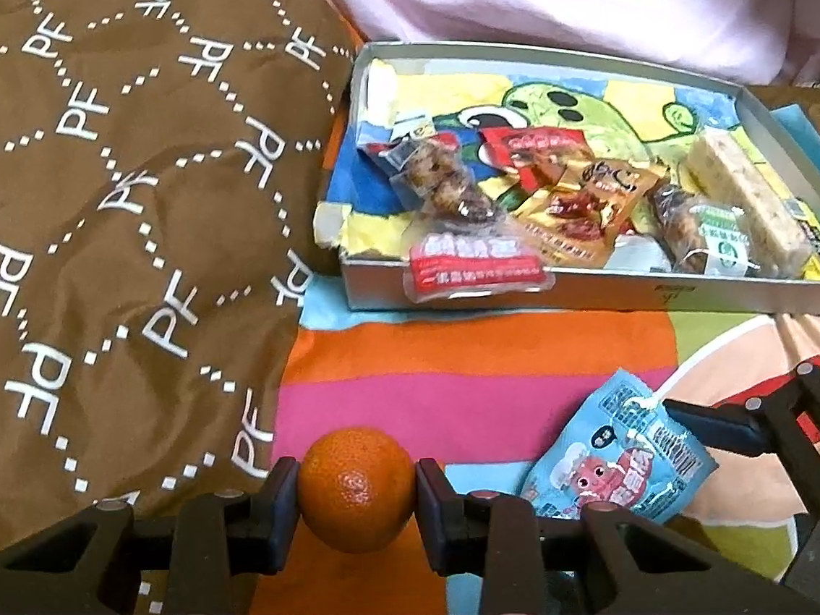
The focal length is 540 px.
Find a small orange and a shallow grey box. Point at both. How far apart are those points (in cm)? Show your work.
Small orange: at (356, 490), depth ≈ 13.1 cm
Shallow grey box: at (605, 289), depth ≈ 24.0 cm
Gap across the image ≈ 13.5 cm
Depth gap = 24.0 − 13.1 = 10.9 cm
Distance = √(gap across the image² + depth gap²) = √(13.5² + 10.9²) = 17.4 cm
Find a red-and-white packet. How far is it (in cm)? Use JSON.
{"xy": [471, 271], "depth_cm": 22.7}
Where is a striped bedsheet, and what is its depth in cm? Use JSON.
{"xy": [460, 351], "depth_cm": 24.9}
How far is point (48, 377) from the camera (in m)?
0.182
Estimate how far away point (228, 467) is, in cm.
20.0
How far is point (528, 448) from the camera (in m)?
0.225
